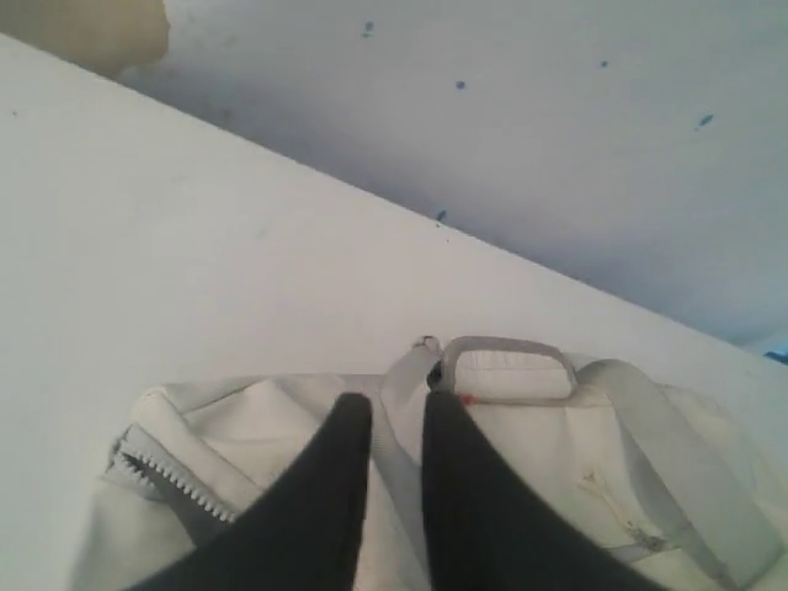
Measured only along the gripper's pointing direction, how far away from the fingertips is the grey strap at 731,526?

Approximately 212 mm

Say whether the grey strap at 731,526 is left of the gripper. True or false?

False

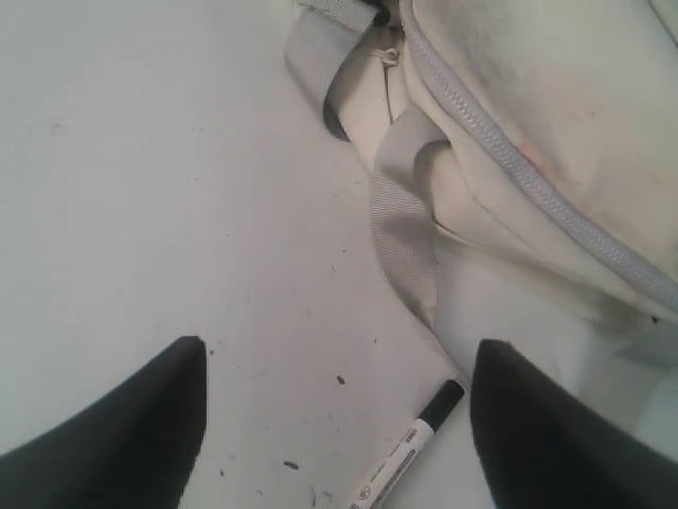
Measured only along the gripper's pointing direction, how far away from the fingertips is the grubby cream duffel bag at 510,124?

Approximately 220 mm

Say whether the zip at 443,84 is left of the gripper. True or false?

False

